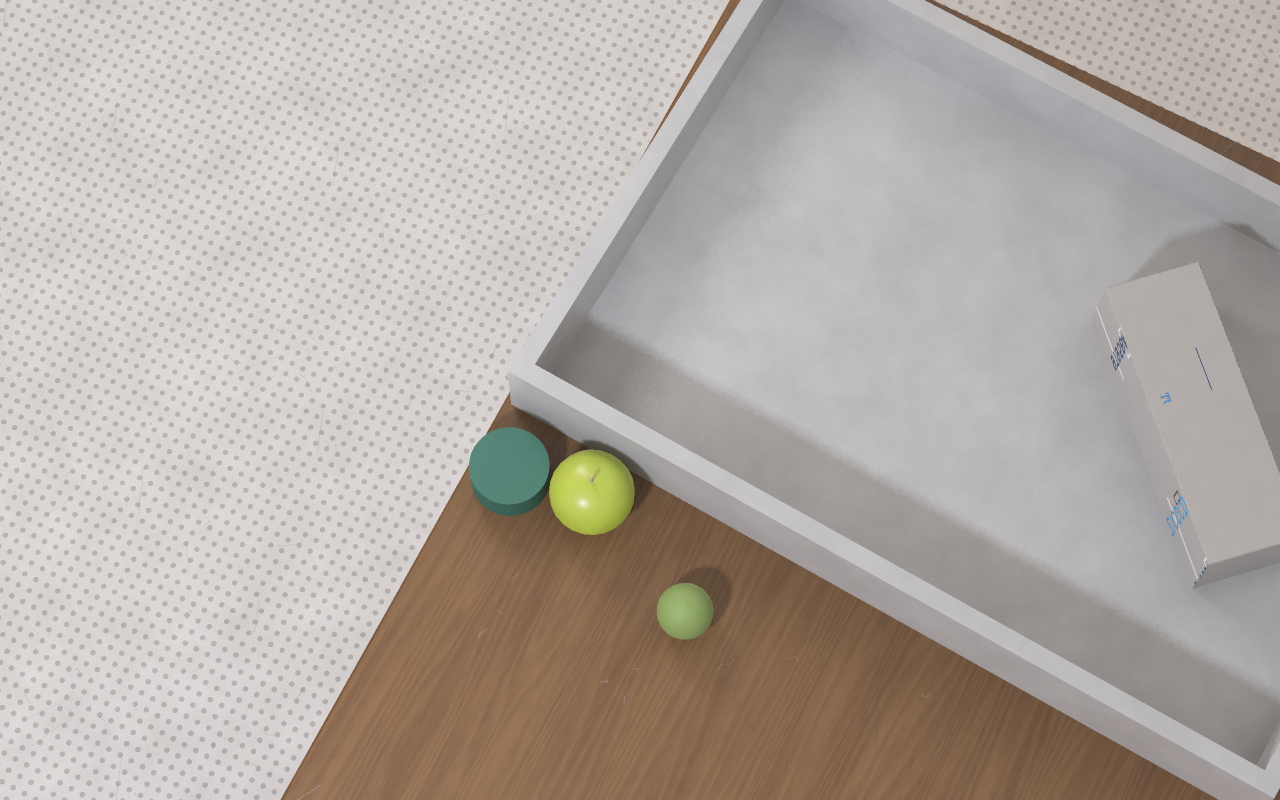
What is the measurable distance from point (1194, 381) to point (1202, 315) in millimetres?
50

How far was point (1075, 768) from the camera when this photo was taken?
207.4cm

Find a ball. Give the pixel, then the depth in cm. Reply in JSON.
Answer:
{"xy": [685, 611], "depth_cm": 206.6}

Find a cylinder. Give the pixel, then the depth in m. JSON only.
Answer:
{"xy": [509, 471], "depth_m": 2.107}

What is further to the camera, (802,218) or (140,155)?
(140,155)

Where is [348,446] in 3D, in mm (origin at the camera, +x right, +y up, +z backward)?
(-280, -45, -2848)

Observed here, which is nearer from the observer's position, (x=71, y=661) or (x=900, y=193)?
(x=900, y=193)

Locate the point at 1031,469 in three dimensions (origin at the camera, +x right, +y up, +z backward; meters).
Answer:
(0.282, -0.050, -2.138)

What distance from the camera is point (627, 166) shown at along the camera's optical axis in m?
2.941

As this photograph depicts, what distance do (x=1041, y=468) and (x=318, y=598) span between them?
900mm

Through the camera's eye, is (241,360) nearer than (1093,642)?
No

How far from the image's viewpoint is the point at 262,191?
2930mm

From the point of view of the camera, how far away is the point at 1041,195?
7.233 feet

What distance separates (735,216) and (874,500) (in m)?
0.239

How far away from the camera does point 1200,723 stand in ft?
6.828

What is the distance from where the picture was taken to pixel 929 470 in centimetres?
213.8

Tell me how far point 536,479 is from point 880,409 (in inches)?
10.11

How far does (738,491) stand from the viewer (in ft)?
6.748

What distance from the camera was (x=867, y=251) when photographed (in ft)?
7.184
